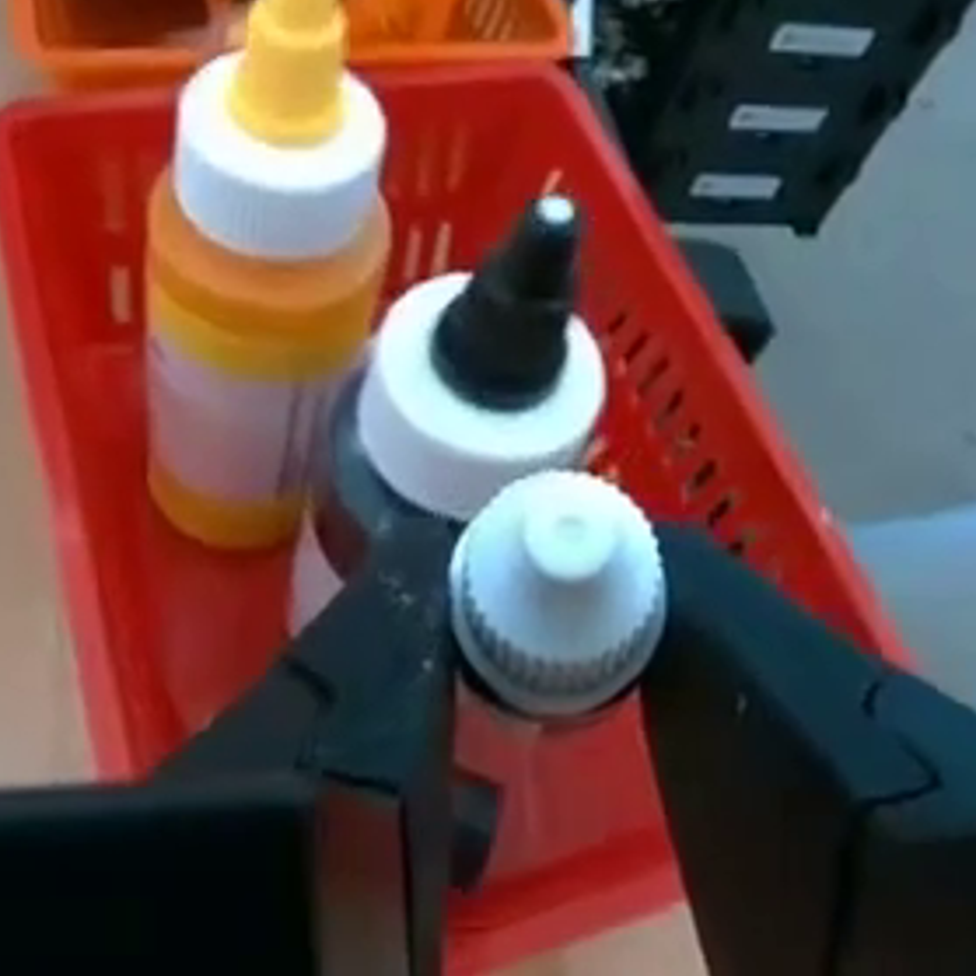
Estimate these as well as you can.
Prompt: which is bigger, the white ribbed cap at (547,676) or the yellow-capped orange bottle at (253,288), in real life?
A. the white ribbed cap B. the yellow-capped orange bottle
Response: B

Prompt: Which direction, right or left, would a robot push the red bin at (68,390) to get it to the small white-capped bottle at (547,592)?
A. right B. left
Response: A

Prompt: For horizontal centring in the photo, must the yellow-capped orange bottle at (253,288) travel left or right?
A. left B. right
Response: B

